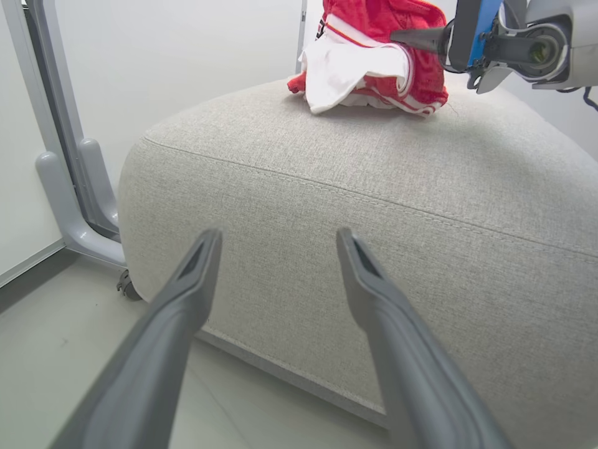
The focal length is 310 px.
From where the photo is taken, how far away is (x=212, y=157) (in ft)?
0.97

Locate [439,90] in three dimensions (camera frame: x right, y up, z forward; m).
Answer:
(0.151, 0.143, 0.324)

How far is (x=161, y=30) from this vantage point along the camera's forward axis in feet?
2.08

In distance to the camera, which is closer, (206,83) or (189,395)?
(189,395)

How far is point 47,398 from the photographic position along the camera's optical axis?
1.325 feet

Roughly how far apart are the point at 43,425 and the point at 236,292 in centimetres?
33.6

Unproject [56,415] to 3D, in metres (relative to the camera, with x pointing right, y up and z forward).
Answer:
(-0.327, -0.258, 0.390)

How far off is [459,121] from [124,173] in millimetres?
387

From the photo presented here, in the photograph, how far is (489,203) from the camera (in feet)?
0.78

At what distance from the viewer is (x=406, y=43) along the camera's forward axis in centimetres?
31.2

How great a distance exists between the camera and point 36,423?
1.238 feet

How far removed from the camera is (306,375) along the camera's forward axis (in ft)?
1.15

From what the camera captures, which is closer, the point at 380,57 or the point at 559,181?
the point at 559,181

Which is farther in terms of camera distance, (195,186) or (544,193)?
(195,186)

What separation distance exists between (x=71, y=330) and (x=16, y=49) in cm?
44.5

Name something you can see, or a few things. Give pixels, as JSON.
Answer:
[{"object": "castor", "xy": [128, 286]}]

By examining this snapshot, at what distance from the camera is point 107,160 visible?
610 mm

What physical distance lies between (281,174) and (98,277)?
52.4 cm
